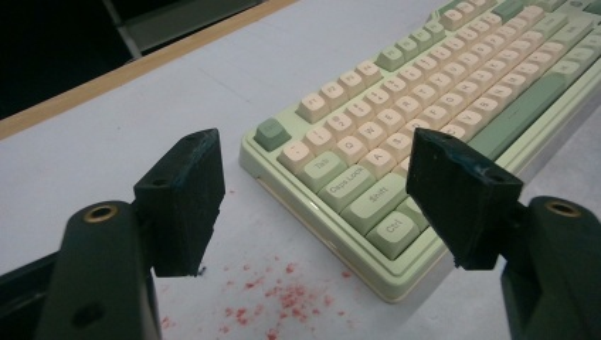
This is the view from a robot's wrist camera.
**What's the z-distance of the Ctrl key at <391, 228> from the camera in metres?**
0.154 metres

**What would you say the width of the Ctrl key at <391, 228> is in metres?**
0.023 metres

